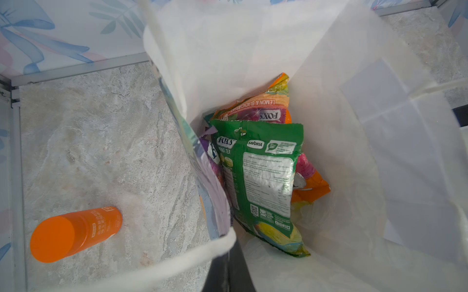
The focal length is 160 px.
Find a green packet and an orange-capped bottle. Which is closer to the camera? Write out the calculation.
Green packet: pixel (259, 147), depth ~ 14.8 cm
Orange-capped bottle: pixel (65, 233), depth ~ 20.5 cm
Compare the depths: 14.8 < 20.5
Closer: green packet
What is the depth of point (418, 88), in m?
0.100
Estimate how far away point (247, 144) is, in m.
0.156
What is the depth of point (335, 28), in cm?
12.4
